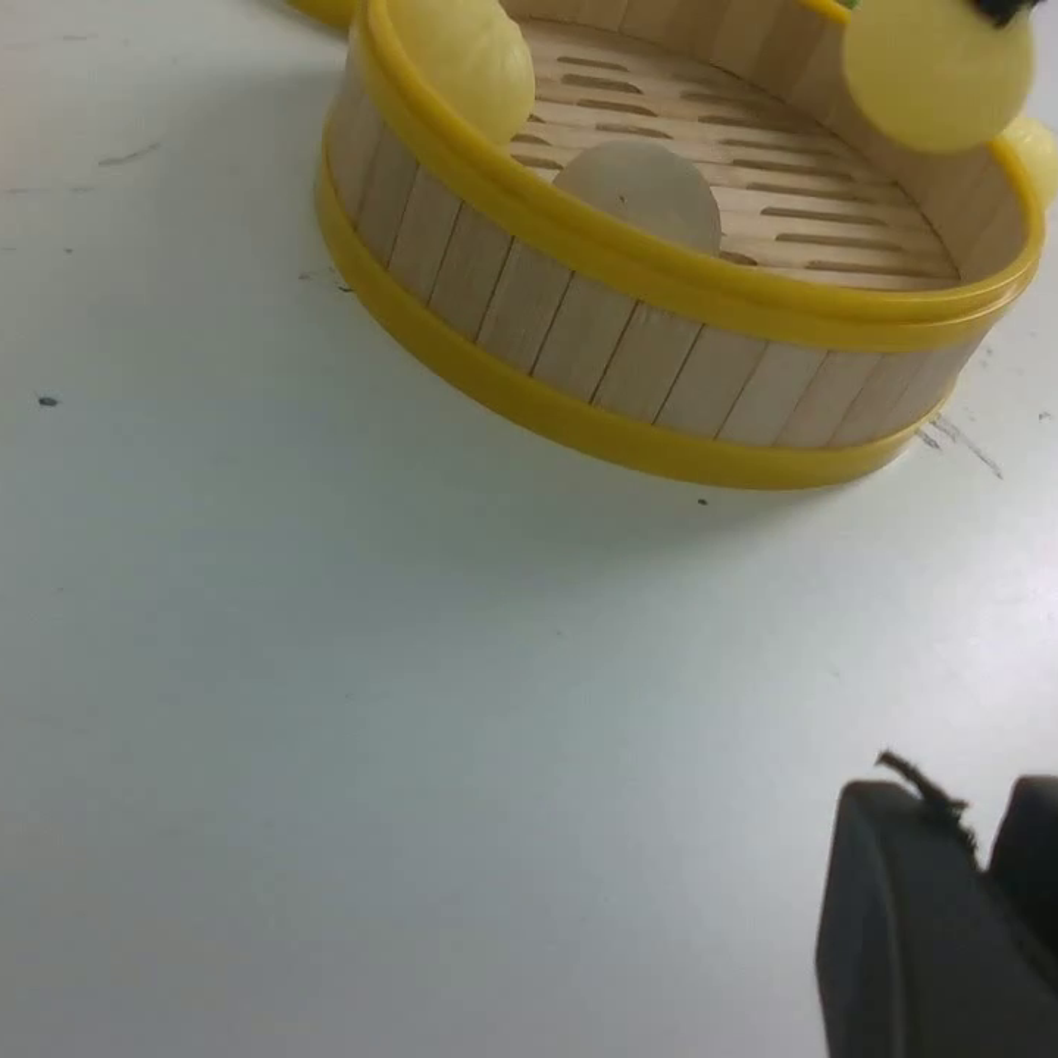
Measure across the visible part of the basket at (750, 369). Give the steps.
Real size ≈ 21.5 cm
Opposite edges: (329, 243), (1041, 243)
Size in pixels = 1041 − 329 = 712 px
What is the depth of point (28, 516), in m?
0.30
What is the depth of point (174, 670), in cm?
28.6
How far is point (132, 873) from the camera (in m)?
0.25
